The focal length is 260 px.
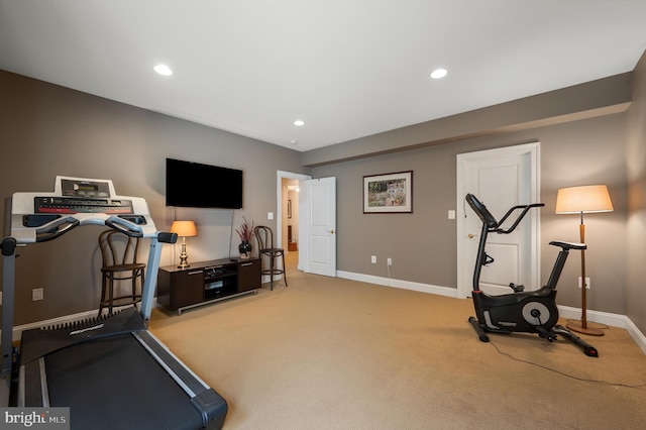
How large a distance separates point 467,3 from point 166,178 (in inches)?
140

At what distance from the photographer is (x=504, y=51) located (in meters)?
2.19

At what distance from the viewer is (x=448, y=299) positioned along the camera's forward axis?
3719 mm

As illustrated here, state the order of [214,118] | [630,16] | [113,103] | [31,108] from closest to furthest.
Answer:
[630,16] < [31,108] < [113,103] < [214,118]

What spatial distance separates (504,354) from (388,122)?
9.90ft

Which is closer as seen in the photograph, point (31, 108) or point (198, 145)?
point (31, 108)

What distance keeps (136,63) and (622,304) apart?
5229mm

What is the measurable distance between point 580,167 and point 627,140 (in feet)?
1.31

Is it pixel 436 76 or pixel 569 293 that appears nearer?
pixel 436 76

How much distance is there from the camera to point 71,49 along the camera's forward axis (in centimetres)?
214

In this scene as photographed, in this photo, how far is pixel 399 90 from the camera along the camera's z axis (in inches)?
112

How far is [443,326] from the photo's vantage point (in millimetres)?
2807

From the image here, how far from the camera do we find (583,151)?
2891 mm

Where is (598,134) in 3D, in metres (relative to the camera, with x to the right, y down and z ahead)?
(2.93, -0.86, 2.82)

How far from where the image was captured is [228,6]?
1.71 m

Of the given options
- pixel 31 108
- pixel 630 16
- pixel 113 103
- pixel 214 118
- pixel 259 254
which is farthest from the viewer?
pixel 259 254

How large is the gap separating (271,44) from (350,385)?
8.54 feet

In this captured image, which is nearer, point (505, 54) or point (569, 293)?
point (505, 54)

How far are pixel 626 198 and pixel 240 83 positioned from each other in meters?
4.06

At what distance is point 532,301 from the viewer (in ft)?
8.13

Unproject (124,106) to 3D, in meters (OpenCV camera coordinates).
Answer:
(-2.36, -1.29, 3.15)

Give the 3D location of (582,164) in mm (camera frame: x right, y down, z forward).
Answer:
(2840, -557, 2893)

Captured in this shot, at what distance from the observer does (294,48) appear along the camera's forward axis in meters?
2.14
